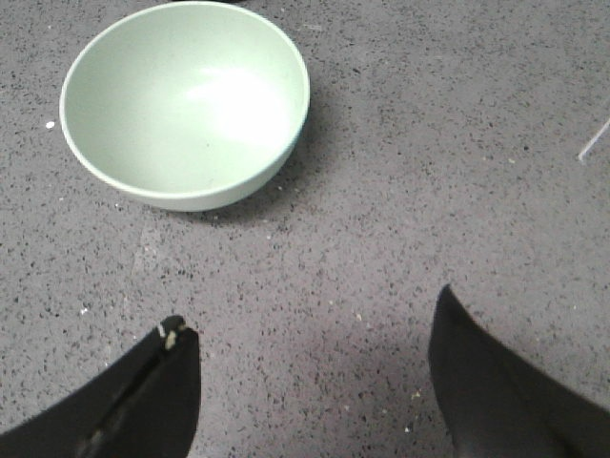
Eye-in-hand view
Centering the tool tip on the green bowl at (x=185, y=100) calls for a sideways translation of 83 mm left.
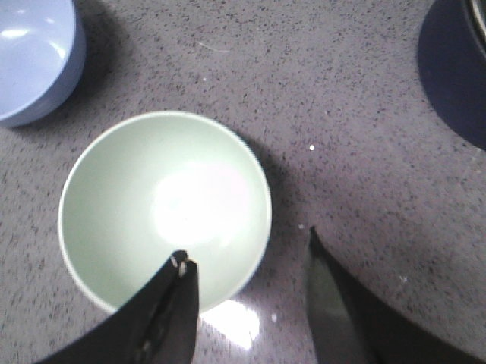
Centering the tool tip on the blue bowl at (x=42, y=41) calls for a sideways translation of 171 mm left.
